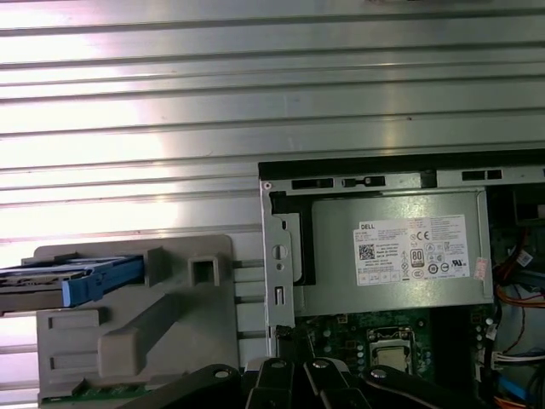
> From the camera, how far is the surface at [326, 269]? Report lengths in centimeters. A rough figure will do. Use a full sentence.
From the viewpoint of this photo, the surface at [326, 269] is 22 cm away.
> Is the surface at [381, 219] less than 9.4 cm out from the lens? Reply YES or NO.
NO
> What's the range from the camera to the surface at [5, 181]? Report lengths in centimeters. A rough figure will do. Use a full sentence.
Seen from the camera, the surface at [5, 181] lies at a depth of 38 cm.
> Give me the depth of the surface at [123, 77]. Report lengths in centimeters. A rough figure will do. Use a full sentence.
Relative to the camera, the surface at [123, 77] sits at a depth of 38 cm.
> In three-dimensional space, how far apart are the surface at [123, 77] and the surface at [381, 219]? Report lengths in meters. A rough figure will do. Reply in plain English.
Straight-line distance, the surface at [123, 77] to the surface at [381, 219]: 0.33 m.
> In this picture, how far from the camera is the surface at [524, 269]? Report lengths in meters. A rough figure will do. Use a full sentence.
The surface at [524, 269] has a depth from the camera of 0.33 m.
